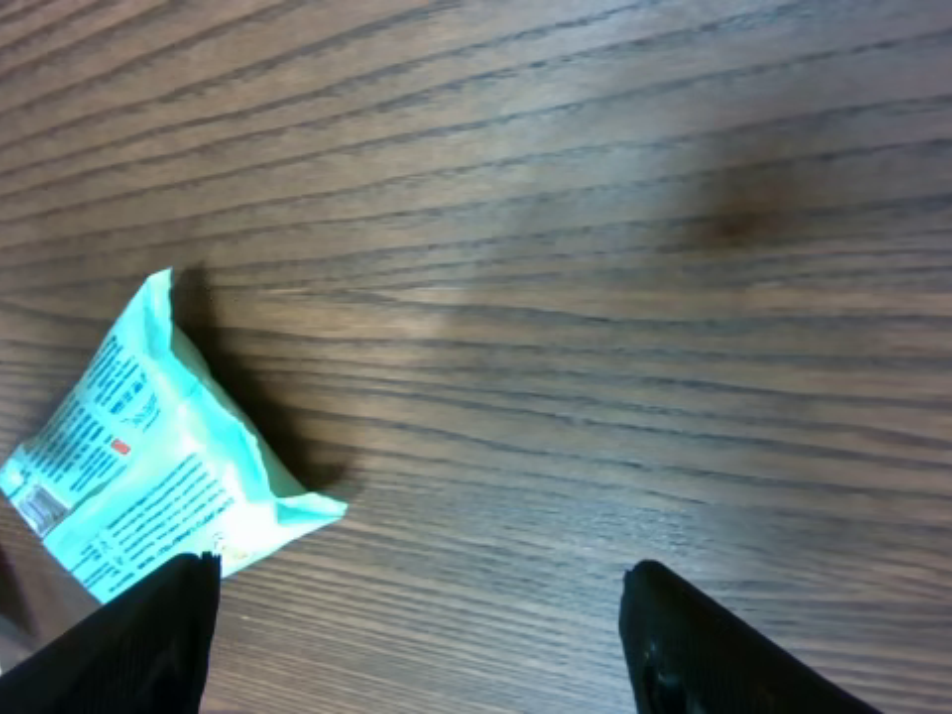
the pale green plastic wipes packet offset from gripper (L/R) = Left by 7.9 cm.
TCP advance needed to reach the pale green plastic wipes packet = 7.9 cm.
